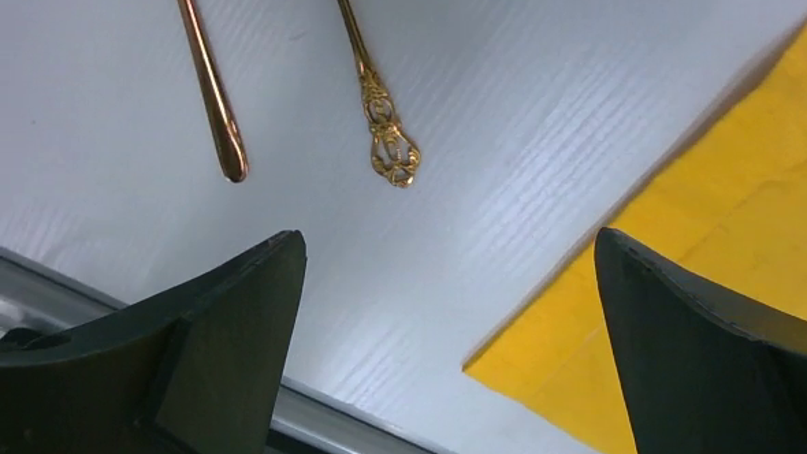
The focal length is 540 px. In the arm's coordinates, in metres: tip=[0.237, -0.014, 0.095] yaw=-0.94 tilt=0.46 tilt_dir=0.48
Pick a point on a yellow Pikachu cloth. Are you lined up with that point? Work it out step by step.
Yellow Pikachu cloth: pixel (763, 208)
Spot straight below the gripper: (435, 141)
Error right in the picture ≈ 0.150 m
Error up in the picture ≈ -0.037 m
Picture right, in the arm's axes = (cos(yaw), sin(yaw)) = (cos(-0.94), sin(-0.94)) = (0.590, -0.808)
Picture up, in the arm's axes = (-sin(yaw), cos(yaw)) = (0.808, 0.590)
Move = error right × picture right + error up × picture up = 0.150 × (0.590, -0.808) + (-0.037) × (0.808, 0.590) = (0.059, -0.143) m
New position = tip + move = (0.237, -0.014) + (0.059, -0.143) = (0.296, -0.157) m
Length of the move = √(0.059² + (-0.143)²) = 0.155 m
Lined up (within 0.02 m)? 0.155 ≥ 0.02, so no
